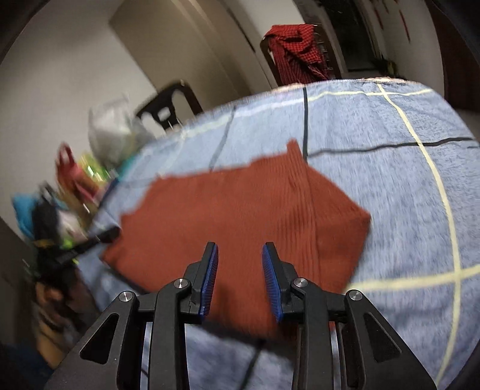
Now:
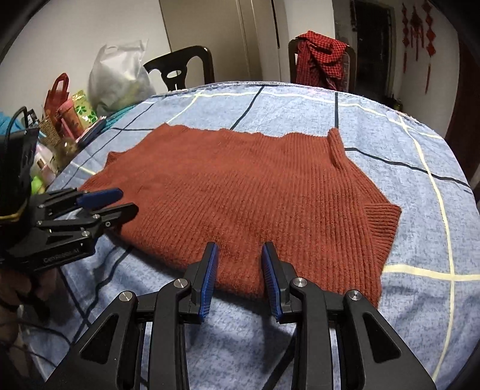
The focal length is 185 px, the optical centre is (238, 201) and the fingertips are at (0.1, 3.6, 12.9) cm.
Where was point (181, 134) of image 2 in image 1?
[171, 184]
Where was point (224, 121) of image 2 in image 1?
[205, 160]
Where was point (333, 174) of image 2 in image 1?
[289, 199]
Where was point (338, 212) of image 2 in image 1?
[294, 241]
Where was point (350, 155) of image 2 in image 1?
[318, 162]
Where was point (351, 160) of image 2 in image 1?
[317, 168]
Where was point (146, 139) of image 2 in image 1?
[146, 194]
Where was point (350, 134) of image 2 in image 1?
[319, 134]
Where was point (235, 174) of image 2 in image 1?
[212, 218]
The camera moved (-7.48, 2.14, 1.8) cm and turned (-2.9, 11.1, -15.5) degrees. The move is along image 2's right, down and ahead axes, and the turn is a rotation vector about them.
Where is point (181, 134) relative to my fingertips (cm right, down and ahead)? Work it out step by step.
Same point in image 1: (171, 184)
Lens distortion: small
Without the rotation = (171, 184) rotated by (2.9, -11.1, 15.5) degrees = (136, 148)
Parallax in x = 136 - 181 = -45 px
Pixels from centre = 136 - 238 = -102 px
Depth = (focal length × move right - pixels from centre × move ahead) / parallax = (185 × (-7.48) - (-102) × 1.8) / (-45) = (-1383.8 - (-183.6)) / (-45) = -1200.2 / (-45) = 26.7 cm
Right of the camera ≈ -9.0 cm
Down from the camera ≈ -10.5 cm
From the fingertips = (right, down, depth) - fingertips = (-9.0, -10.5, 26.7) - (0.1, 3.6, 12.9) = (-9.1, -14.1, 13.8) cm
Between the fingers? no
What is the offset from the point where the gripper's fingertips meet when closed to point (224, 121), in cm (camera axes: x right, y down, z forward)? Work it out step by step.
Same point in image 1: (205, 160)
Lens distortion: small
Without the rotation = (205, 160) rotated by (2.9, -11.1, 15.5) degrees = (181, 135)
Parallax in x = 181 - 224 = -43 px
Pixels from centre = 181 - 238 = -57 px
Depth = (focal length × move right - pixels from centre × move ahead) / parallax = (185 × (-7.48) - (-57) × 1.8) / (-43) = (-1383.8 - (-102.6)) / (-43) = -1281.2 / (-43) = 29.8 cm
Right of the camera ≈ -2.4 cm
Down from the camera ≈ -13.8 cm
From the fingertips = (right, down, depth) - fingertips = (-2.4, -13.8, 29.8) - (0.1, 3.6, 12.9) = (-2.5, -17.4, 16.9) cm
Between the fingers? no
